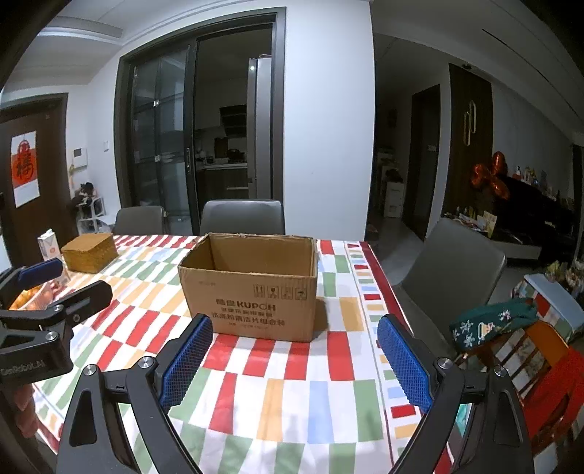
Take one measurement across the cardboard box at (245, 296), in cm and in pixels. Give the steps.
True size ≈ 20.4 cm
Opposite edges: (243, 336), (250, 234)
Apparent size = √((250 - 243)² + (336 - 234)²) = 102 px
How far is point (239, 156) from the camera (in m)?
3.511
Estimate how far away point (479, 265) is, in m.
0.545
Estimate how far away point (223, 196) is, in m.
3.573
